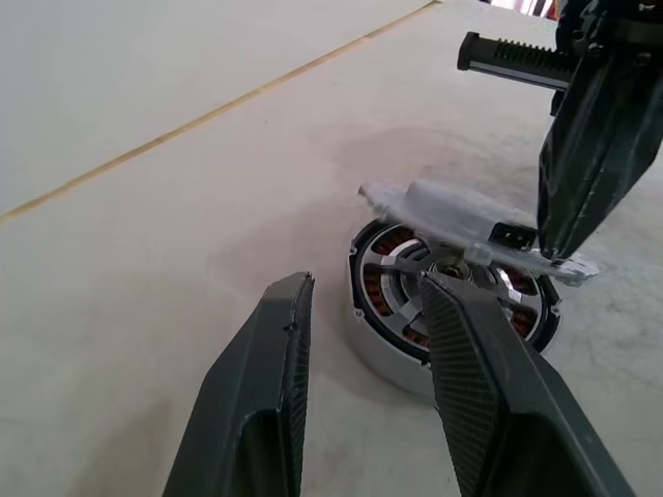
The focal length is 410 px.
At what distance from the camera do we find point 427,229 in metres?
0.145

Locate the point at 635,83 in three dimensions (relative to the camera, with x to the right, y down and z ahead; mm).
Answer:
(91, -51, 122)

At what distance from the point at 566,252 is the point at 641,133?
4.1 centimetres

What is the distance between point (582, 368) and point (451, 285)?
14.4 cm

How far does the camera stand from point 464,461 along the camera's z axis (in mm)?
71

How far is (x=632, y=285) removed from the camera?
0.226 metres

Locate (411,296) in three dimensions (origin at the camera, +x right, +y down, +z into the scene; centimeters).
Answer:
(2.9, 1.8, 15.6)

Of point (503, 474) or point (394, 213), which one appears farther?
point (394, 213)

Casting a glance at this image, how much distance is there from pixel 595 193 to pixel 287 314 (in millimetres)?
103

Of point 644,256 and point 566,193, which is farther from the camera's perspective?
point 644,256

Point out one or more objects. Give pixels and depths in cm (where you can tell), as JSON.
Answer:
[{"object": "spoked rotor", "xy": [457, 272]}, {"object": "pale round lid", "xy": [472, 223], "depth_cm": 14.2}, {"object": "motor housing", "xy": [399, 346], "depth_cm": 14.7}]

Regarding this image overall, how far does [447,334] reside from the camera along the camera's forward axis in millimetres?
81

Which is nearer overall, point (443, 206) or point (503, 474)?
point (503, 474)

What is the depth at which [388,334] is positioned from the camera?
0.150 meters

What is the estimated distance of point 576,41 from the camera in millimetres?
157

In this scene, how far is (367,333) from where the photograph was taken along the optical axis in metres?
0.159

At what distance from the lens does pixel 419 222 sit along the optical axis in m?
0.148
